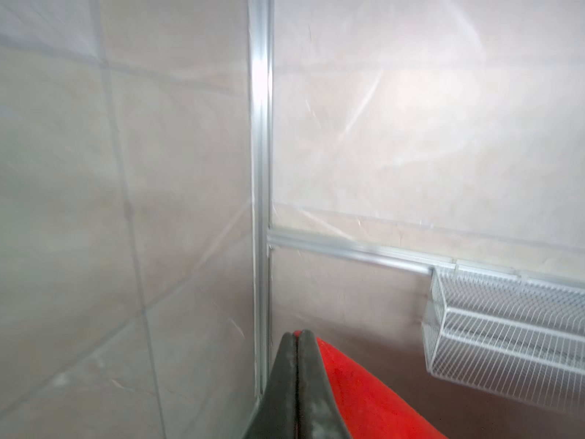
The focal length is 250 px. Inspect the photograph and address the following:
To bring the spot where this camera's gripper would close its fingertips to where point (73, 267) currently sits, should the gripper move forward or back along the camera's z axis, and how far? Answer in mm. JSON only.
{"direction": "forward", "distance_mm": 134}

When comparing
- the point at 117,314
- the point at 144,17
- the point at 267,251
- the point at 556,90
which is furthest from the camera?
the point at 267,251

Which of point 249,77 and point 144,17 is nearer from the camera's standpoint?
point 144,17

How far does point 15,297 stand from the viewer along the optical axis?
7.73 inches

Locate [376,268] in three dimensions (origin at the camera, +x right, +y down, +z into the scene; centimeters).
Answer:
(17.2, 9.2, 50.0)

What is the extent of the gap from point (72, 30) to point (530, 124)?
1.799 ft

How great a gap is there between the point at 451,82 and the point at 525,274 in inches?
12.67

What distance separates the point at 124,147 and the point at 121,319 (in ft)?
0.58

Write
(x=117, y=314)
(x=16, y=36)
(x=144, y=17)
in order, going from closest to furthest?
(x=16, y=36) → (x=144, y=17) → (x=117, y=314)

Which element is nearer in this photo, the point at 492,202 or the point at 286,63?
the point at 492,202

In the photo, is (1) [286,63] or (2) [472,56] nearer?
(2) [472,56]

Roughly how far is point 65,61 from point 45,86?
0.03 metres

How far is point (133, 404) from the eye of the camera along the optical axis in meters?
0.32

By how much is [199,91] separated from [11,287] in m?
0.27

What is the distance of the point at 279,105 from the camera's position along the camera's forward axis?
46.9 cm

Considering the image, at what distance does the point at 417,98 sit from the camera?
38.5cm

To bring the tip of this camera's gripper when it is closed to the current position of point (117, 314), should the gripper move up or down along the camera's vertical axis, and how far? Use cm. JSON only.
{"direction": "down", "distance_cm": 4.9}

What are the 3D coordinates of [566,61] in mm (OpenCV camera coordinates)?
(371, -199, 312)

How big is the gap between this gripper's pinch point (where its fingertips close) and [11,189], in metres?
0.23

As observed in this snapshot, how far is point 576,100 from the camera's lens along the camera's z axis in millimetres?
320

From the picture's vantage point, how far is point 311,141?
0.47m

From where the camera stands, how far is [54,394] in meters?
0.23

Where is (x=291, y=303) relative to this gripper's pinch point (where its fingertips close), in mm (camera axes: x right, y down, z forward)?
(-3, 142, 511)

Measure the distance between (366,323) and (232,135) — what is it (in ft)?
1.50

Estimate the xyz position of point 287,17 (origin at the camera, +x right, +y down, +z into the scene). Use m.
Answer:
(-0.008, -0.330, 0.416)

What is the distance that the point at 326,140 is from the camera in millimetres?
457

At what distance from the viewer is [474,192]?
0.40 meters
